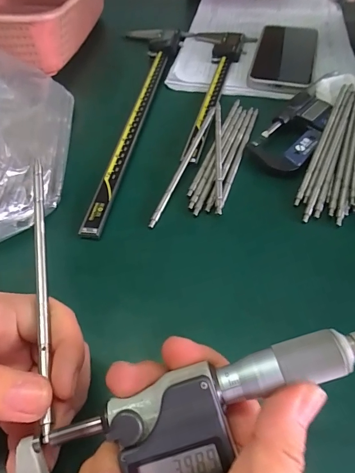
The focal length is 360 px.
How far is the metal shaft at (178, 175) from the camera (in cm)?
32.8
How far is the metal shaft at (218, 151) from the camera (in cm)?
33.4
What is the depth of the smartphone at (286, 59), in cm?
44.6
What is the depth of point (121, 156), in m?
0.387
